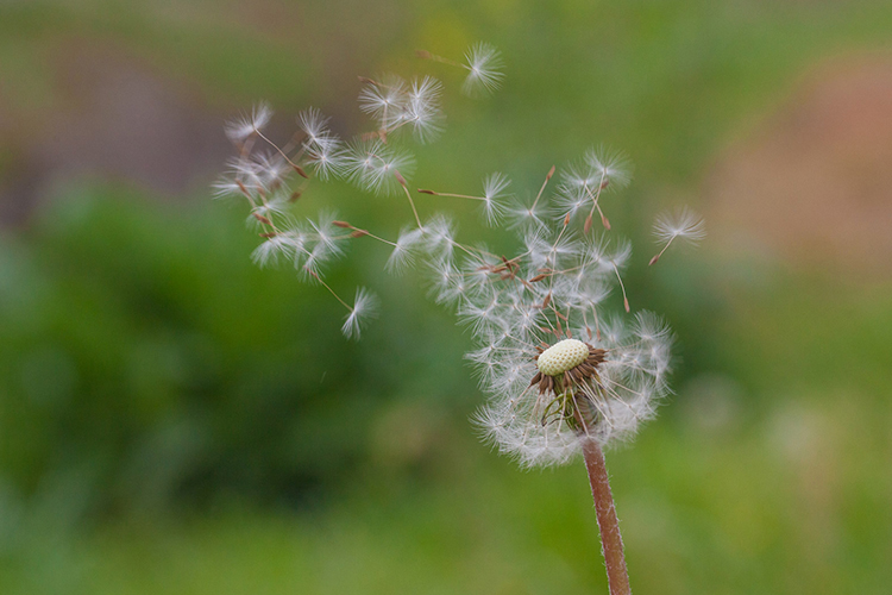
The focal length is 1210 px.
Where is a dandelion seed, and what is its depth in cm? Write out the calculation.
Pixel: (377, 166)
Opposite edges: (343, 157), (410, 174)
Apparent size = sqrt((410 - 343)^2 + (174 - 157)^2) = 69 px
True size ≈ 1.4 cm
Distance = focal length * true size / apparent size = 1210 * 1.4 / 69 = 24.6 cm
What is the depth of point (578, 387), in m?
0.193
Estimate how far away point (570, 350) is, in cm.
19.8
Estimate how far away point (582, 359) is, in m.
0.197
